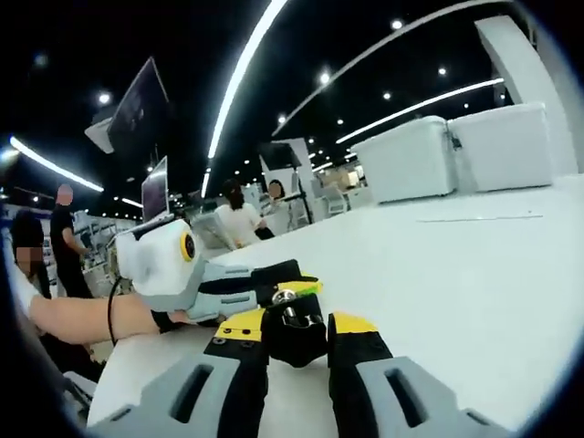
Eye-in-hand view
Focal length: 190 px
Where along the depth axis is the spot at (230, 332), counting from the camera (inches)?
3.0
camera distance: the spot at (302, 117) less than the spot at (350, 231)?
No
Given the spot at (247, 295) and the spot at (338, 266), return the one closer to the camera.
spot at (247, 295)
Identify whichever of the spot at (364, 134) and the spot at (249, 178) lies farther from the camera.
spot at (249, 178)
